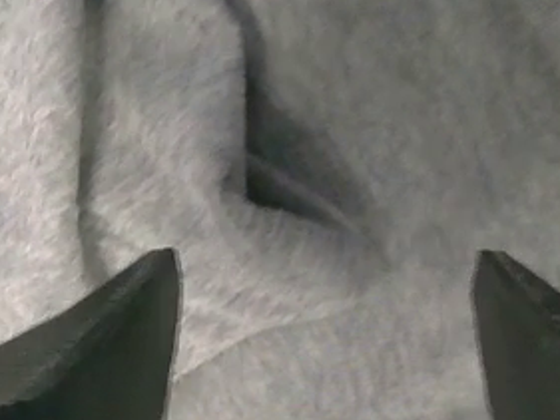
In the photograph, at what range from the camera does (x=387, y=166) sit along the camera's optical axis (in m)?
0.18

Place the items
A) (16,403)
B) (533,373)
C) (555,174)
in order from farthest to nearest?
1. (555,174)
2. (533,373)
3. (16,403)

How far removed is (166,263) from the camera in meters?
0.14

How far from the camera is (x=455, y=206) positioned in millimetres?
181

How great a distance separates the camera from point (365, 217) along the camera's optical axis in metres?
0.19

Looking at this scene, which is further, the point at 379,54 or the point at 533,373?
the point at 379,54

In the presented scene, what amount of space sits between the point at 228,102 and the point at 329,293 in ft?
0.18

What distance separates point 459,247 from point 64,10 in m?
0.11

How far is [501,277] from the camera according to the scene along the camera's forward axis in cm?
12.6

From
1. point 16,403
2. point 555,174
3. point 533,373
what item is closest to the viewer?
point 16,403

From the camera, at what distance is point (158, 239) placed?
0.20m

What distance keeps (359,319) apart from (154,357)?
89mm

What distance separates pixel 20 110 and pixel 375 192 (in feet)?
0.30

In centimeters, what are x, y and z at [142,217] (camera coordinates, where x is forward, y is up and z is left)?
(20.5, -0.1, 3.5)

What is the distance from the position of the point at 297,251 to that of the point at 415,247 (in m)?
0.03

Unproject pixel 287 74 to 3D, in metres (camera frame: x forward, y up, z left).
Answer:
(0.186, 0.033, -0.003)

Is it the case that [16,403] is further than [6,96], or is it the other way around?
[6,96]

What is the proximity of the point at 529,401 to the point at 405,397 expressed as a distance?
0.313 ft

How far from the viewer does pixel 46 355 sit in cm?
9.7

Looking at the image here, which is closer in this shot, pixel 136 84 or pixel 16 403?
pixel 16 403

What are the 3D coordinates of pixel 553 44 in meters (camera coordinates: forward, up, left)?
(0.148, 0.033, -0.054)

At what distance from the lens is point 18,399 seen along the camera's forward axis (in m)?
0.08

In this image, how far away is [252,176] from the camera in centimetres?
19.3
